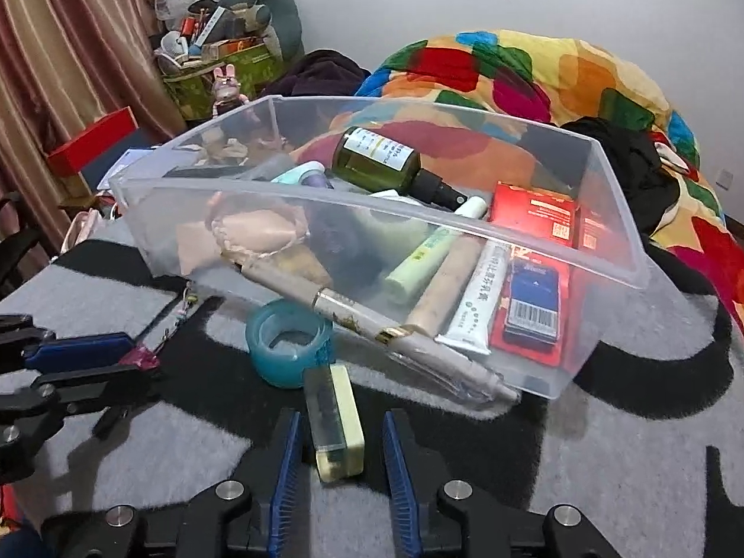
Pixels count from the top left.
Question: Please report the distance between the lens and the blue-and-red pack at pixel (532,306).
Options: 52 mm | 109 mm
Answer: 109 mm

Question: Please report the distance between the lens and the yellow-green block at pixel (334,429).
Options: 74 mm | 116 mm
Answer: 116 mm

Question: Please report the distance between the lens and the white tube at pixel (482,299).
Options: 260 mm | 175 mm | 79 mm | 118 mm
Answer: 118 mm

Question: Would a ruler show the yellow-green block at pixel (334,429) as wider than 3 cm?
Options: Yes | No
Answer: No

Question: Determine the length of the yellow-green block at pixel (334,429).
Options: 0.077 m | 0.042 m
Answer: 0.042 m

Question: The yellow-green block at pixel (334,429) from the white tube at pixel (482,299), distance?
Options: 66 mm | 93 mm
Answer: 66 mm

